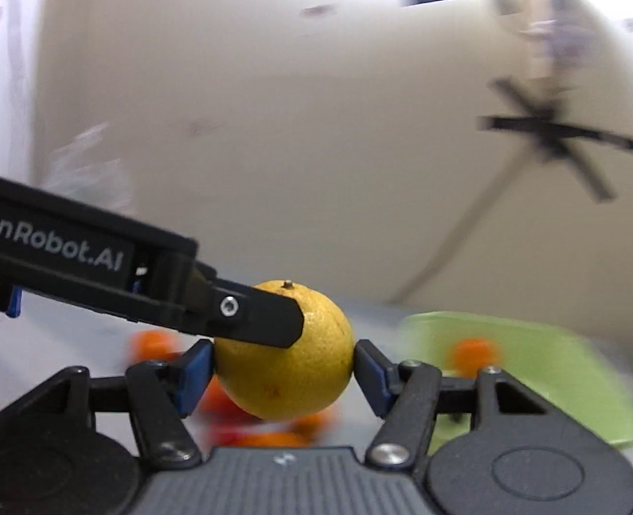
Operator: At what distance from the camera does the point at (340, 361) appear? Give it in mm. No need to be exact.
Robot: 121 millimeters
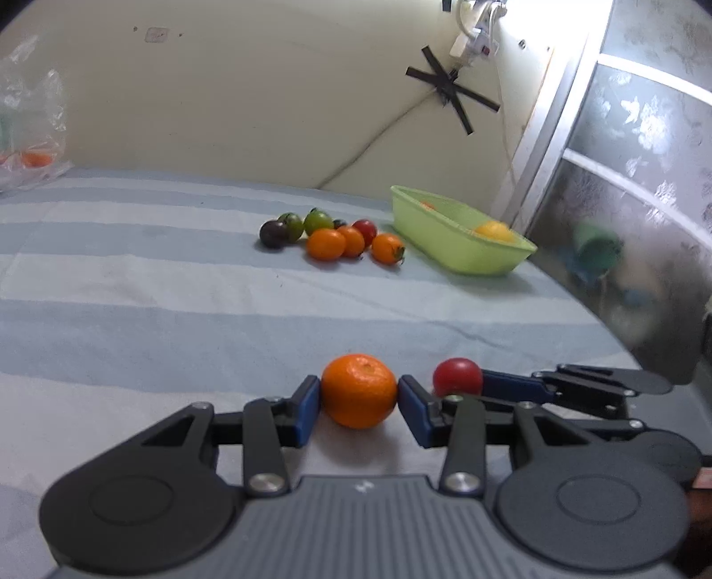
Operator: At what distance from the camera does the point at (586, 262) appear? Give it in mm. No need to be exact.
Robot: 566 millimeters
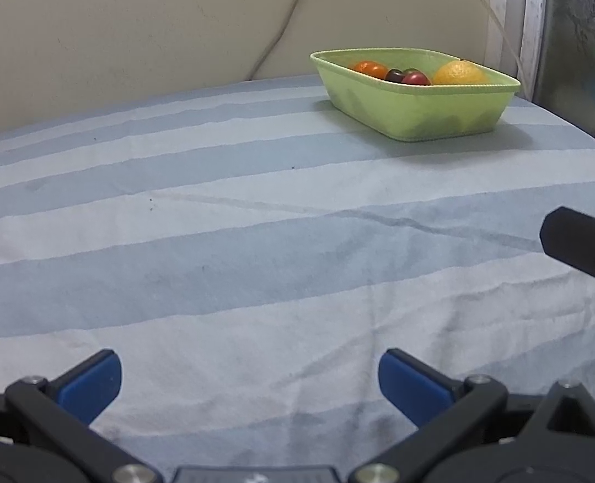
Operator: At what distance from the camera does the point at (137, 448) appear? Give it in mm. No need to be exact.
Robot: 133 millimeters
